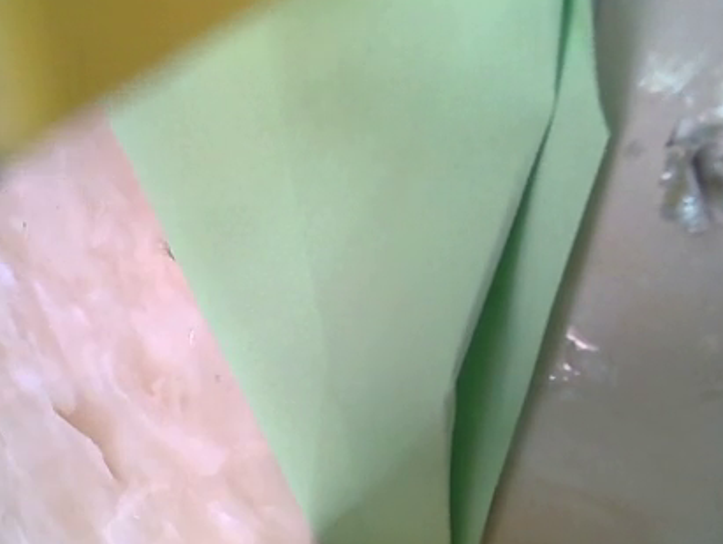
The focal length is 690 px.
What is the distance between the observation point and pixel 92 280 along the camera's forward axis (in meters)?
0.116

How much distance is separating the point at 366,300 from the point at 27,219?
0.279 feet

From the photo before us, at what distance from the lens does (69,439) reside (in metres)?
0.135

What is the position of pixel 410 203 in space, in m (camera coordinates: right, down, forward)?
(0.005, -0.007, 0.069)

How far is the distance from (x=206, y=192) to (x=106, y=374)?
0.155 feet

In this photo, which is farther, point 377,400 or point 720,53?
point 377,400

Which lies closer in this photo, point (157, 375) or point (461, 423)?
point (461, 423)

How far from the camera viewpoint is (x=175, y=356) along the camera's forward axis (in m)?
0.103

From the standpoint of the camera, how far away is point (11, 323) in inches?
5.66

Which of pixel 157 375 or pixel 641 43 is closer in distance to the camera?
pixel 641 43

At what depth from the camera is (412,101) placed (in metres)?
0.066

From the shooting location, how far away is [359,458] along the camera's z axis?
8.0 centimetres

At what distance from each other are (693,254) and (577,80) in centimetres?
1.6

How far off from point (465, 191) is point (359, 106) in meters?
0.015

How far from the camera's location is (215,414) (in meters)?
0.099

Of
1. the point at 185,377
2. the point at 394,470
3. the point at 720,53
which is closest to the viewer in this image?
the point at 720,53

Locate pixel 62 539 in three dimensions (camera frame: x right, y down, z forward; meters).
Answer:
(-0.069, 0.061, 0.150)

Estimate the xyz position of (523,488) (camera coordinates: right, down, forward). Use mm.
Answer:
(15, 21, 66)

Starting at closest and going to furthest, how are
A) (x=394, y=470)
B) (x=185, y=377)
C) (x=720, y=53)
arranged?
1. (x=720, y=53)
2. (x=394, y=470)
3. (x=185, y=377)

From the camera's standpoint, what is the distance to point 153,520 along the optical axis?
0.118 metres

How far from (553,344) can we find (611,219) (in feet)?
0.039

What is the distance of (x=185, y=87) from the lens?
0.089m

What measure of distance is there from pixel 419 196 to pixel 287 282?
23mm
